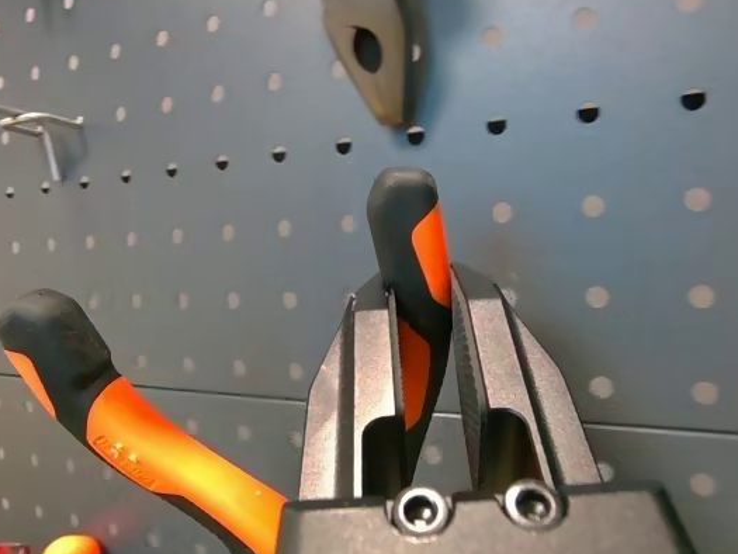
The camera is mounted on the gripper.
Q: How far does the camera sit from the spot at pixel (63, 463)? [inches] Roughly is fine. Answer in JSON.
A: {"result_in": 10}
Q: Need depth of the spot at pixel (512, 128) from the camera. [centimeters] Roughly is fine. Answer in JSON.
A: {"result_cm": 17}
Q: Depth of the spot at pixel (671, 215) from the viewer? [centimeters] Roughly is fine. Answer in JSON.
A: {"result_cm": 15}
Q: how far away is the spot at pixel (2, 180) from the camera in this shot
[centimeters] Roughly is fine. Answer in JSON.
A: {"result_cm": 27}
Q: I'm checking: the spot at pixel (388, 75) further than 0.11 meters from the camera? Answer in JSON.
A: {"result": true}
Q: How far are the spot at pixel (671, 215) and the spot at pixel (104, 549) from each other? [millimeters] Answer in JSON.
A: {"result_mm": 249}
